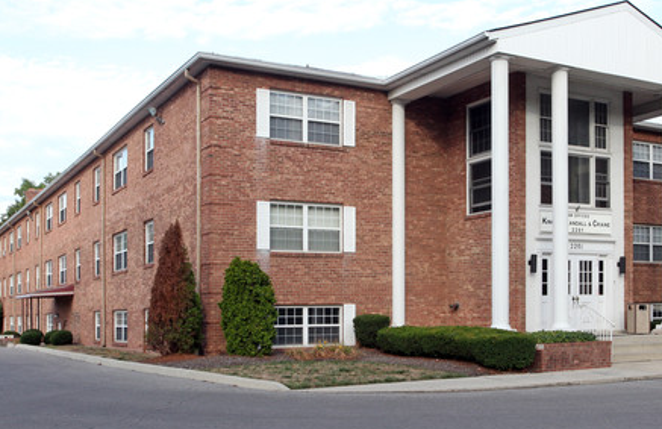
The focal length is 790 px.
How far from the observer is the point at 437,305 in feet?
73.4

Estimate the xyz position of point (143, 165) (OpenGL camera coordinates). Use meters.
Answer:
(-6.03, 1.56, -25.65)

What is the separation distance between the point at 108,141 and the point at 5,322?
3079cm

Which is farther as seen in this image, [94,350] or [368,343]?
[94,350]

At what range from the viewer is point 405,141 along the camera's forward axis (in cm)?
2240

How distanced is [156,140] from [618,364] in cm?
1465

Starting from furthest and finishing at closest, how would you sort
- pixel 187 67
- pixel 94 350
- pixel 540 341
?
pixel 94 350 → pixel 187 67 → pixel 540 341

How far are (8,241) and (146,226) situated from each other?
1327 inches

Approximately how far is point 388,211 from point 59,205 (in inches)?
875

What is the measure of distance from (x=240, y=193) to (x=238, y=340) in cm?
380

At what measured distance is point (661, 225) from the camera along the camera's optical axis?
25.4 m

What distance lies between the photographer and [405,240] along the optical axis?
72.3ft

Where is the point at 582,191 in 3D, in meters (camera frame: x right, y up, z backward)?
(7.09, 0.64, -21.89)

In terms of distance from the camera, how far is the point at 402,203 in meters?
21.8

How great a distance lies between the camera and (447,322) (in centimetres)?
2217

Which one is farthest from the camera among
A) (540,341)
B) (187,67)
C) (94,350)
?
(94,350)

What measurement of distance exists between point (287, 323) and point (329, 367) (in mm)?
4019

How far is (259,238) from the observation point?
20.4 m

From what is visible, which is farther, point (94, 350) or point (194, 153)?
point (94, 350)

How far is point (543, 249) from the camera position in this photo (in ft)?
67.8

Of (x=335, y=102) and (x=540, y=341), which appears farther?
(x=335, y=102)

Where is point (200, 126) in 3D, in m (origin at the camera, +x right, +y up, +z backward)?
(-3.37, 2.28, -20.60)

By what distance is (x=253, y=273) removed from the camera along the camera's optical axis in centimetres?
1885
